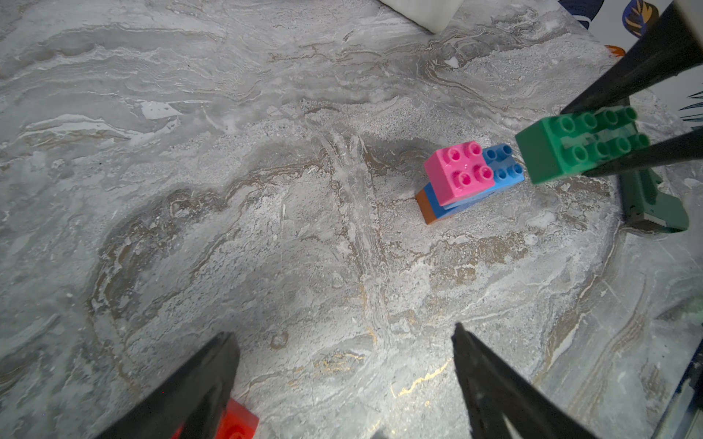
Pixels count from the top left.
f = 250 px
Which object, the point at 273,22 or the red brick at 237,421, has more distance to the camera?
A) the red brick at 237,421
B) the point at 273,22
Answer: B
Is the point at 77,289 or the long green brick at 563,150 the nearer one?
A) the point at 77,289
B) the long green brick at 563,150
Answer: B
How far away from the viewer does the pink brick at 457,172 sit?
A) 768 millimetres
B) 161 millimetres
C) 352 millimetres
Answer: B
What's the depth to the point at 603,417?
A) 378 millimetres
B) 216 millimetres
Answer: B
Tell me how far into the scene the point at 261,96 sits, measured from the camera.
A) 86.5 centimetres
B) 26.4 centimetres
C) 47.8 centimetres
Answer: B
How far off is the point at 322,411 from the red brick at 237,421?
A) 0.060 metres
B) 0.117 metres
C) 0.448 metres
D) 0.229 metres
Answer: A
